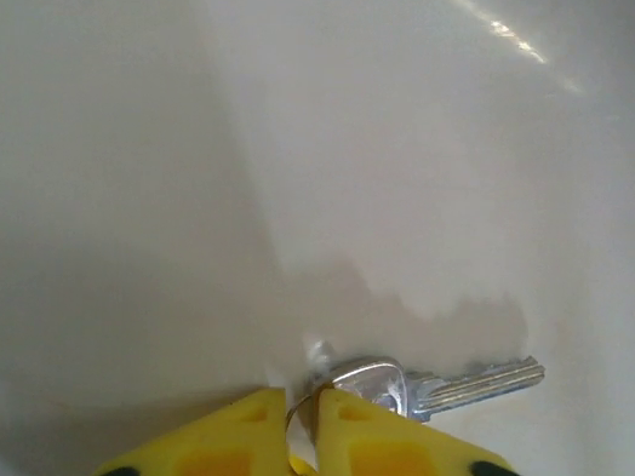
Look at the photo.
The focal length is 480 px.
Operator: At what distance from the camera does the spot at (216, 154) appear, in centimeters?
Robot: Roughly 8 cm from the viewpoint.
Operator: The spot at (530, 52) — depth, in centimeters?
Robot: 9 cm, roughly.
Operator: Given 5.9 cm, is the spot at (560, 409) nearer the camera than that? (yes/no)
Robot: no
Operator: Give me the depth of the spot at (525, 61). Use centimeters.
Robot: Roughly 9 cm from the viewpoint.
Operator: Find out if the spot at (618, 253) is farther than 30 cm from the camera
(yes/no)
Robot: no
